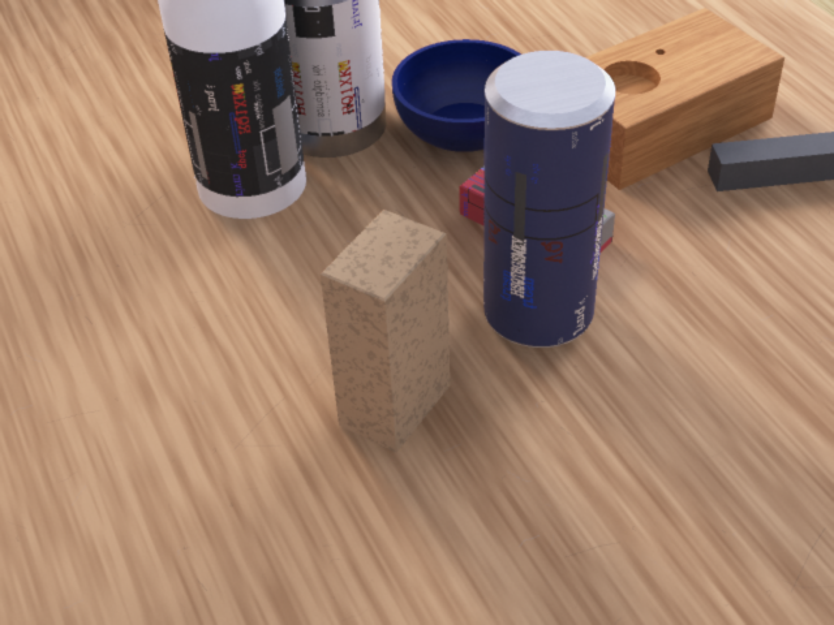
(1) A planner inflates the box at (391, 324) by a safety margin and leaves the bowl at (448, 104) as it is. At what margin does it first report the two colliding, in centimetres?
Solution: roughly 14.5 cm
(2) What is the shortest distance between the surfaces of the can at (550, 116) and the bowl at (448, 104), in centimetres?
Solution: roughly 8.8 cm
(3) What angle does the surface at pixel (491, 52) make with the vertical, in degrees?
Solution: roughly 5°
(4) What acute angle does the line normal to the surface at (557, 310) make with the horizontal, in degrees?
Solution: roughly 0°
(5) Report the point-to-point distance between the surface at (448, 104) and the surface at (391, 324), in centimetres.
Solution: roughly 26.6 cm
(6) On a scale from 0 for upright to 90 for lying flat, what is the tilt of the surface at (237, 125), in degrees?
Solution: roughly 0°
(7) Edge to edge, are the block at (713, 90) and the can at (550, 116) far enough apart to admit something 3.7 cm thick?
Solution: yes
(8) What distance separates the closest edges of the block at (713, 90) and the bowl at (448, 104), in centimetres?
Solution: roughly 0.7 cm
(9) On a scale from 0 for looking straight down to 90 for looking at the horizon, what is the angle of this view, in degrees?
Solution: roughly 45°
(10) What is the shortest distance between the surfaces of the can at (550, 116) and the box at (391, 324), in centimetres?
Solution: roughly 3.7 cm
